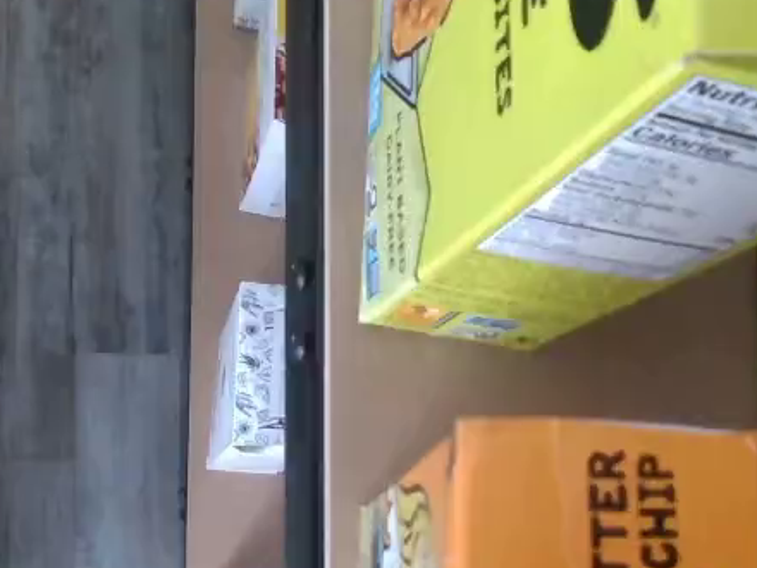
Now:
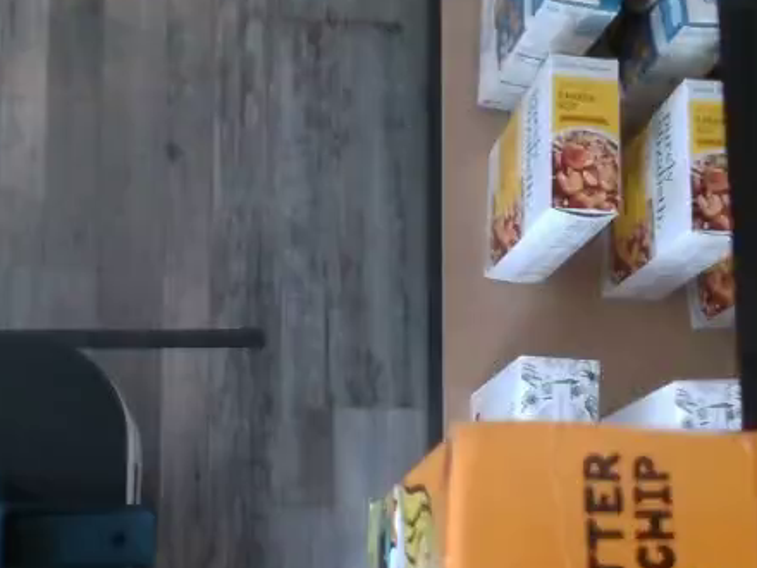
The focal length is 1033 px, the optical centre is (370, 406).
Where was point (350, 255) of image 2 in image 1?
[99, 186]
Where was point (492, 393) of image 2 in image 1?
[226, 329]
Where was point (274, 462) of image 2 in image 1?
[5, 411]
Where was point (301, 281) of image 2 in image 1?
[42, 213]
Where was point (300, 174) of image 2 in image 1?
[43, 96]
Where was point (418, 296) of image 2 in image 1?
[176, 234]
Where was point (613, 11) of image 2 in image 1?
out of view
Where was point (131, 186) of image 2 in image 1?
out of view
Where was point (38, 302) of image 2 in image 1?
out of view
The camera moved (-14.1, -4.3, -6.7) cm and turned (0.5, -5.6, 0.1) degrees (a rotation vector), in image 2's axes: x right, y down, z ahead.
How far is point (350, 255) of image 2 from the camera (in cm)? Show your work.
Same point in image 1: (99, 186)
Lens distortion: small
With the camera's turn undone = (99, 186) rotated by (-0.5, 5.6, -0.1) degrees = (205, 200)
Parallax in x = 205 − 350 = -145 px
Pixels from centre = 205 − 370 = -165 px
Depth = (focal length × move right − pixels from centre × move ahead) / parallax = (1033 × (-14.1) − (-165) × (-6.7)) / (-145) = (-14565.3 − 1105.5) / (-145) = -15670.8 / (-145) = 108.1 cm
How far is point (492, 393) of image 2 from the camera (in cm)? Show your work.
Same point in image 1: (226, 329)
Lens distortion: small
With the camera's turn undone = (226, 329) rotated by (-0.5, 5.6, -0.1) degrees = (328, 339)
Parallax in x = 328 − 492 = -164 px
Pixels from centre = 328 − 370 = -42 px
Depth = (focal length × move right − pixels from centre × move ahead) / parallax = (1033 × (-14.1) − (-42) × (-6.7)) / (-164) = (-14565.3 − 281.4) / (-164) = -14846.7 / (-164) = 90.5 cm
